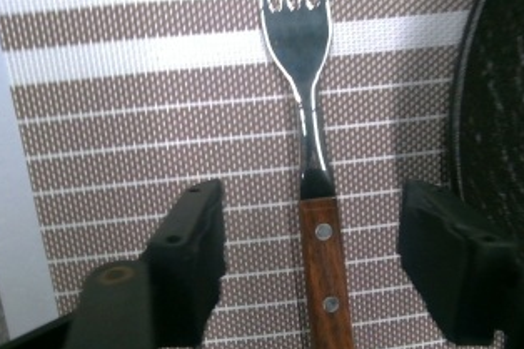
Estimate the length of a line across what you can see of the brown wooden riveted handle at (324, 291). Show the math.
Real span ≈ 1.5 cm
Endpoints: (307, 294), (346, 289)
Apparent span = √((346 - 307)² + (294 - 289)²) = 39 px
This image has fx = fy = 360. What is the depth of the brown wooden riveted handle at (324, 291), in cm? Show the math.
Depth = focal length × real span / apparent span = 360 × 1.5 / 39 = 13.8 cm
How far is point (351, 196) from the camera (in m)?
0.138
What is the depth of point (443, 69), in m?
0.132
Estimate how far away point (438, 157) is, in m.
0.137
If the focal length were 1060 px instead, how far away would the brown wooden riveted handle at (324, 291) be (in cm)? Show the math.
Depth = focal length × real span / apparent span = 1060 × 1.5 / 39 = 40.8 cm
